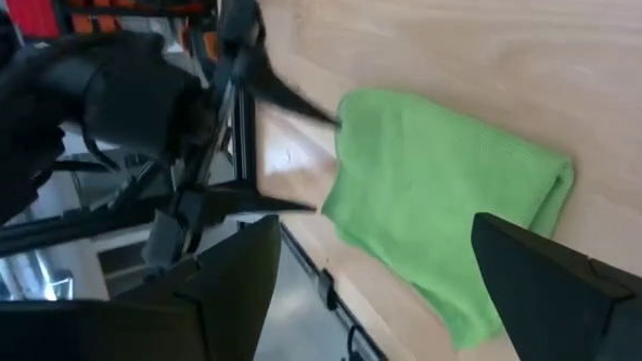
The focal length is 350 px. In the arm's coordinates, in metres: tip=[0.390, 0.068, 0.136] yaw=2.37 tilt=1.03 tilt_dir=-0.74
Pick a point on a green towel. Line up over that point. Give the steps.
Green towel: pixel (433, 169)
Where the gripper would land: (601, 150)
Offset right in the picture ≈ -0.105 m
Offset up in the picture ≈ -0.047 m
Picture right, in the arm's axes = (cos(yaw), sin(yaw)) = (cos(2.37), sin(2.37)) = (-0.717, 0.697)
Picture up, in the arm's axes = (-sin(yaw), cos(yaw)) = (-0.697, -0.717)
Move = offset right × picture right + offset up × picture up = -0.105 × (-0.717, 0.697) + (-0.047) × (-0.697, -0.717) = (0.108, -0.039) m
Target = tip + move = (0.390, 0.068) + (0.108, -0.039) = (0.498, 0.029) m
Length of the move = √(0.108² + (-0.039)²) = 0.115 m
Lined up before moving (within 0.02 m)? 0.115 ≥ 0.02, so no
